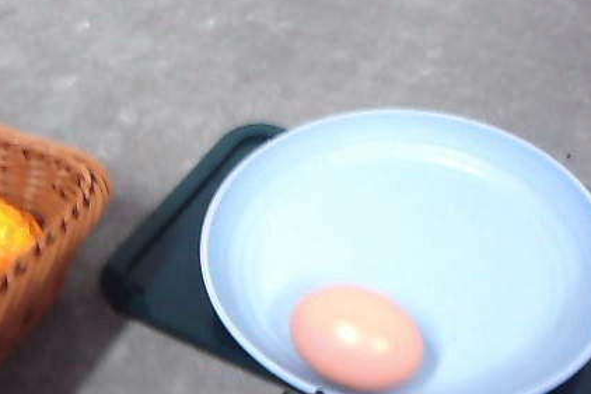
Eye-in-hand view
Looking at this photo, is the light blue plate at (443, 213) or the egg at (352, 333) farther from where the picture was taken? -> the light blue plate
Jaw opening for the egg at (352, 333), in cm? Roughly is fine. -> 6 cm
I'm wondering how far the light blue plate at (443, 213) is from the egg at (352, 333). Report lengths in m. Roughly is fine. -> 0.12 m
